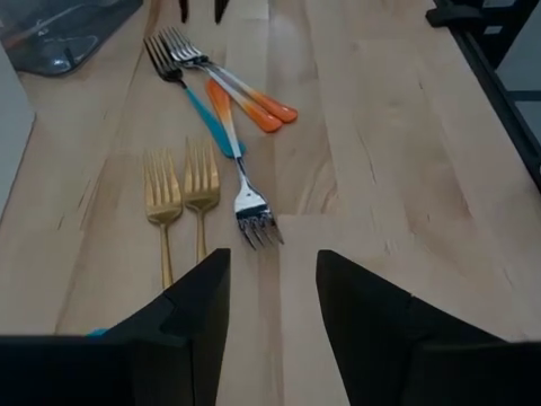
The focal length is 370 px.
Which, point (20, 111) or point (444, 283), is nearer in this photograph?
point (444, 283)

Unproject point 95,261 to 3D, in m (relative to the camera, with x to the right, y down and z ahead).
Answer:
(-0.120, 0.040, 0.240)

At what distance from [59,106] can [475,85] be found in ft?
1.293

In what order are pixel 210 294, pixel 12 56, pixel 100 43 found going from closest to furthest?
pixel 210 294 → pixel 12 56 → pixel 100 43

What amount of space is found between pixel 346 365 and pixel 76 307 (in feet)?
0.649

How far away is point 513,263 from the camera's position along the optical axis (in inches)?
9.82

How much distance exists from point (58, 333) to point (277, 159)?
19.7 cm

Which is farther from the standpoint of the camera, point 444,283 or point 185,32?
point 185,32

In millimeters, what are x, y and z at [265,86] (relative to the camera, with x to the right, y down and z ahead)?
(-5, -112, 351)

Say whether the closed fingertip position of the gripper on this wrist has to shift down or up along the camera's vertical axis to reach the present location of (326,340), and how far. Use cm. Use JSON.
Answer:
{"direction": "down", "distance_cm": 6.1}

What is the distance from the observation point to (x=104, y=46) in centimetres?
38.6

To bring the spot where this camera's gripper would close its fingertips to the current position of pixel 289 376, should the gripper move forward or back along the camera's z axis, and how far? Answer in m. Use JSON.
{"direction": "forward", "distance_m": 0.094}

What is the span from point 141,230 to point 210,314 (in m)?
0.201

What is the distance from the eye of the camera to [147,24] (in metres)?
0.412

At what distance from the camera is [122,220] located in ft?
0.853

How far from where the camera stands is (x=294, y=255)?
9.77 inches

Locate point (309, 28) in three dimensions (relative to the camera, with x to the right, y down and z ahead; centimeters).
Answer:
(4.3, -19.5, 41.1)

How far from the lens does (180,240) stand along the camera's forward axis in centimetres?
25.2

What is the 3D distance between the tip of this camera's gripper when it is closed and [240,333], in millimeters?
123

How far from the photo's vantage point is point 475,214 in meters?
0.272

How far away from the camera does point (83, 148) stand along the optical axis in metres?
0.300

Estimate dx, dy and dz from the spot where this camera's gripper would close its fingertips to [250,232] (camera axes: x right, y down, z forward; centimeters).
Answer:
(-1.7, 0.1, 14.6)

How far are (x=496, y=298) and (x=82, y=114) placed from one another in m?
0.355

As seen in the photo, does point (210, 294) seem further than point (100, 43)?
No

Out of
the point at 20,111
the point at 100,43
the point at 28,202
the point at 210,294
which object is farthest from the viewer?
the point at 100,43

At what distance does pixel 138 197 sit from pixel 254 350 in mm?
142

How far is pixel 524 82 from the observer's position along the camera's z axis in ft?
5.189
